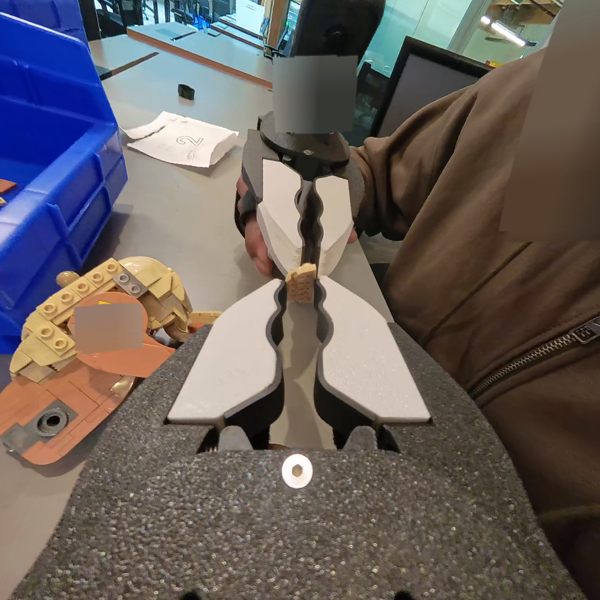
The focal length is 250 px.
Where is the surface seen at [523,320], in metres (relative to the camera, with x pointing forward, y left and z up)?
(0.198, -0.176, -0.016)

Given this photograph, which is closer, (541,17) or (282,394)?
(282,394)

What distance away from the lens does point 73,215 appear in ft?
0.56

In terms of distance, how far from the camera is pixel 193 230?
0.933ft

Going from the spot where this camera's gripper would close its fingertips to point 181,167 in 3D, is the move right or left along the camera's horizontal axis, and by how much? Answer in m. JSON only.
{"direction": "left", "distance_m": 0.173}

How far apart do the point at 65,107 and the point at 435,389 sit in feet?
1.10

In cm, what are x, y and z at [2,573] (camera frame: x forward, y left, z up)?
(10.4, 12.3, -11.3)

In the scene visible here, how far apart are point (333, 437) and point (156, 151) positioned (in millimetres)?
443

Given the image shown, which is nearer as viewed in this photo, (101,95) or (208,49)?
(101,95)

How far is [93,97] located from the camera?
214 mm

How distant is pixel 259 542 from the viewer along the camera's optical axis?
4.1 cm

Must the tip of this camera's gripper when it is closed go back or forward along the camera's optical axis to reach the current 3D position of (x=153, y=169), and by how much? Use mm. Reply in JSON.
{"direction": "forward", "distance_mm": 200}

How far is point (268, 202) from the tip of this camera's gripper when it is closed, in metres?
0.06

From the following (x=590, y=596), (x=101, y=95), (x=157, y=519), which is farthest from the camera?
(x=101, y=95)

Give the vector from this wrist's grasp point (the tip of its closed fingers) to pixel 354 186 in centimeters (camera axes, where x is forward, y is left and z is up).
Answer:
(4.5, -4.1, 7.6)

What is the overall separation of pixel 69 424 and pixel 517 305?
30.7cm

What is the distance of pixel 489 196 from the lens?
237 millimetres

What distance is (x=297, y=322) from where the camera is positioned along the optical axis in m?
0.24

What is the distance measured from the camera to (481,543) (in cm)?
4.1

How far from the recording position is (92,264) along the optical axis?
0.707ft

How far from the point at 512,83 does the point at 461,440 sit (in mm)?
345

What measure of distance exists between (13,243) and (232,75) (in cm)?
165.1

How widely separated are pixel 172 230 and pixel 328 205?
0.624ft

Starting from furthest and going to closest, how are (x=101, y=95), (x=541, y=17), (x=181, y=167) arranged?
(x=541, y=17)
(x=181, y=167)
(x=101, y=95)

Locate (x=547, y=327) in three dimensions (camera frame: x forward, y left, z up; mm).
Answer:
(184, -180, -20)

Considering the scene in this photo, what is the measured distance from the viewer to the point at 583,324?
16.5 cm

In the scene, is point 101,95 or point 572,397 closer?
point 572,397
